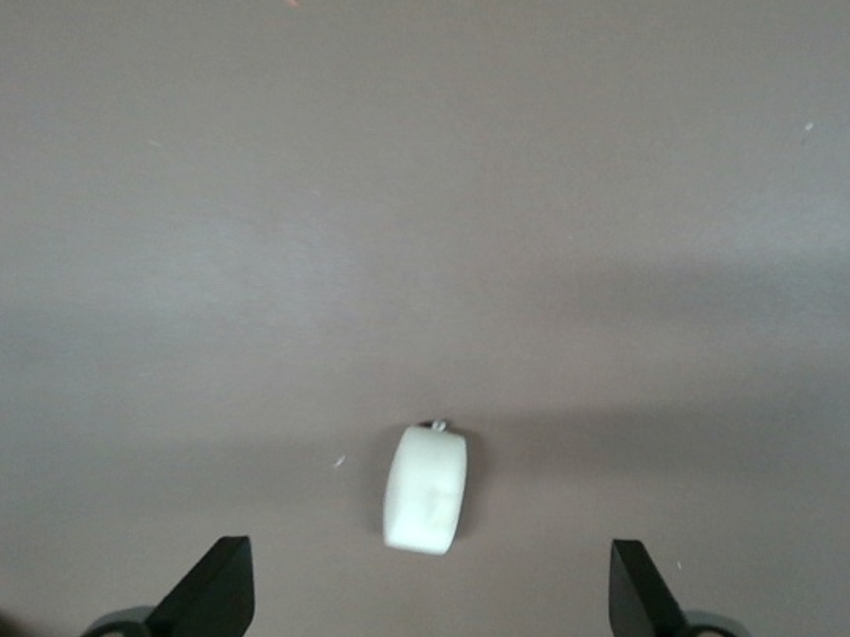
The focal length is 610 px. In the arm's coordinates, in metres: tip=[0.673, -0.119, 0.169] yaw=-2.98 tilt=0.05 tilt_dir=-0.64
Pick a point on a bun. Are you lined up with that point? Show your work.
Bun: at (427, 493)
Going straight down, the gripper lands at: (458, 453)
Error right in the image: about -0.015 m
Error up in the image: about -0.019 m
Image right, in the arm's axes = (cos(yaw), sin(yaw)) = (cos(-2.98), sin(-2.98)) = (-0.987, -0.161)
Image up, in the arm's axes = (-sin(yaw), cos(yaw)) = (0.161, -0.987)
Move = error right * image right + error up * image up = -0.015 * (-0.987, -0.161) + (-0.019) * (0.161, -0.987) = (0.012, 0.021) m
Goal = tip + move = (0.673, -0.119) + (0.012, 0.021) = (0.685, -0.098) m
Length of the move = sqrt(0.012^2 + 0.021^2) = 0.024 m
Lined up (within 0.02 m)? 0.024 >= 0.02, so no
